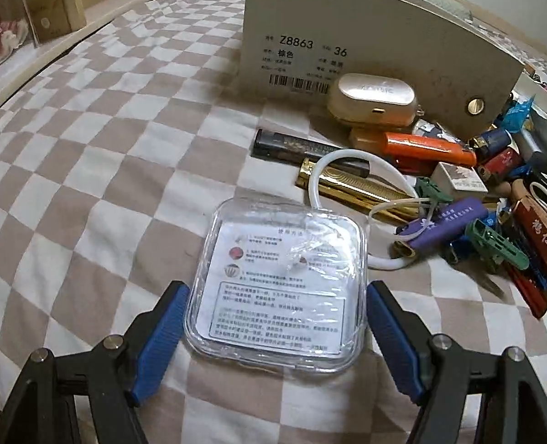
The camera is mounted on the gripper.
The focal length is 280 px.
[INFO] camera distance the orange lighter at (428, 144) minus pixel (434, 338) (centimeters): 11.6
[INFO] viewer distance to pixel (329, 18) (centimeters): 16.8
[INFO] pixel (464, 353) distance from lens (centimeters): 6.3
